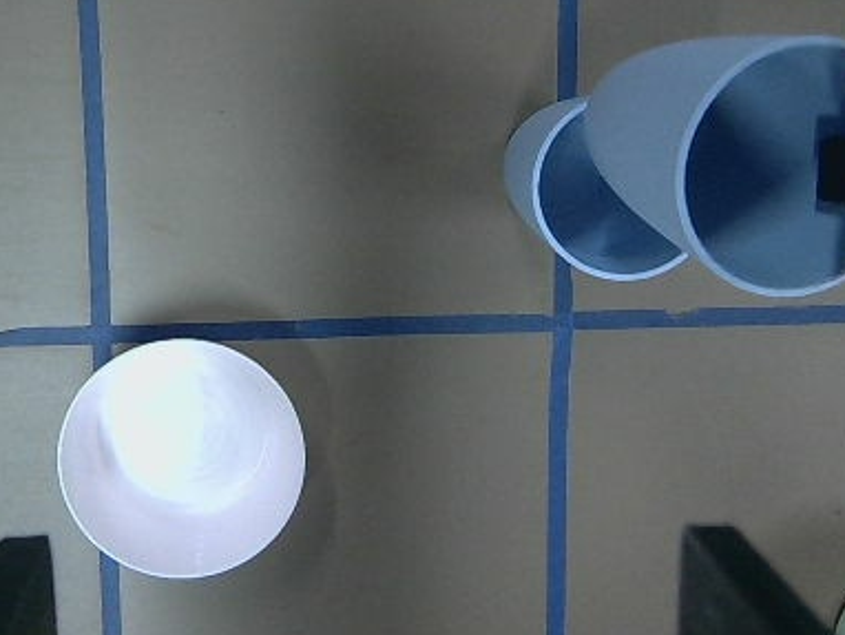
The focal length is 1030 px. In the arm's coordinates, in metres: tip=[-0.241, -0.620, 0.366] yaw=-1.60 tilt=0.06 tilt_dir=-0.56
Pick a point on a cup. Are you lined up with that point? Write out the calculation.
Cup: pixel (556, 191)
Where the gripper would land: (290, 250)
Error right in the picture ≈ 0.121 m
Error up in the picture ≈ 0.033 m
Picture right, in the arm's axes = (cos(yaw), sin(yaw)) = (cos(-1.60), sin(-1.60)) = (-0.029, -1.000)
Picture up, in the arm's axes = (-sin(yaw), cos(yaw)) = (1.000, -0.029)
Move = error right · picture right + error up · picture up = 0.121 · (-0.029, -1.000) + 0.033 · (1.000, -0.029) = (0.029, -0.122) m
Target = tip + move = (-0.241, -0.620) + (0.029, -0.122) = (-0.212, -0.742) m
Distance to move = √(0.029² + (-0.122)²) = 0.125 m
Lined up (within 0.02 m)? 0.125 ≥ 0.02, so no
